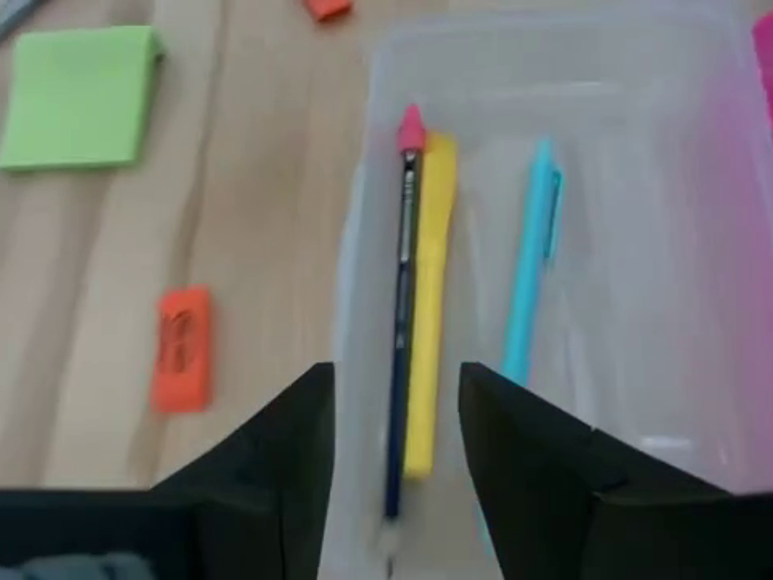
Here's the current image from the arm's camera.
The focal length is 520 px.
After rotating this photo by 180 degrees, is the teal pen at (529, 256) to the right or left of the dark pencil at (403, 306)?
a. right
b. left
Answer:
b
To slide the teal pen at (529, 256) toward the dark pencil at (403, 306), which way should I push it, left or right, from the camera's view?
a. right
b. left
Answer:
b
